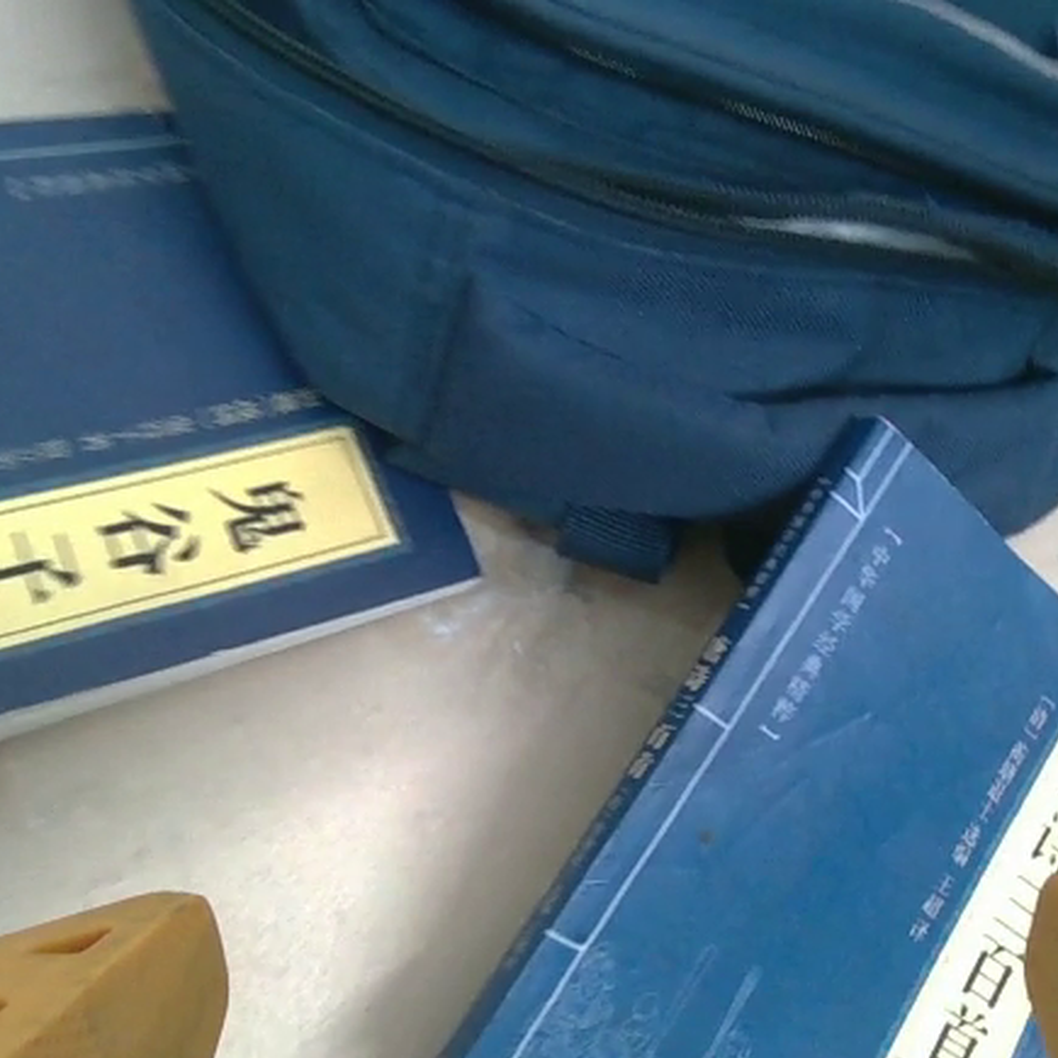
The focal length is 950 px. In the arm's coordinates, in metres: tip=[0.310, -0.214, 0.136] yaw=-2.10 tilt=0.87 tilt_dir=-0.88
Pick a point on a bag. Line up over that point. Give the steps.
Bag: at (609, 254)
Going straight down, the gripper lands at: (406, 919)
Gap right in the picture ≈ 0.015 m
Gap up in the picture ≈ 0.114 m
Picture right, in the arm's axes = (cos(yaw), sin(yaw)) = (cos(-2.10), sin(-2.10)) = (-0.505, -0.863)
Picture up, in the arm's axes = (-sin(yaw), cos(yaw)) = (0.863, -0.505)
Move = gap right × picture right + gap up × picture up = 0.015 × (-0.505, -0.863) + 0.114 × (0.863, -0.505) = (0.091, -0.071) m
Target = tip + move = (0.310, -0.214) + (0.091, -0.071) = (0.401, -0.285) m
Length of the move = √(0.091² + (-0.071)²) = 0.115 m
Already lined up (within 0.02 m)? 0.115 ≥ 0.02, so no
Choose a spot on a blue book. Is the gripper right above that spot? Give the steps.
Blue book: at (100, 497)
Going straight down, the gripper lands at: (406, 919)
Gap right in the picture ≈ -0.068 m
Gap up in the picture ≈ 0.076 m
Picture right, in the arm's axes = (cos(yaw), sin(yaw)) = (cos(-2.10), sin(-2.10)) = (-0.505, -0.863)
Picture up, in the arm's axes = (-sin(yaw), cos(yaw)) = (0.863, -0.505)
Move = gap right × picture right + gap up × picture up = -0.068 × (-0.505, -0.863) + 0.076 × (0.863, -0.505) = (0.100, 0.020) m
Target = tip + move = (0.310, -0.214) + (0.100, 0.020) = (0.410, -0.194) m
Length of the move = √(0.100² + 0.020²) = 0.102 m
Lined up (within 0.02 m)? 0.102 ≥ 0.02, so no
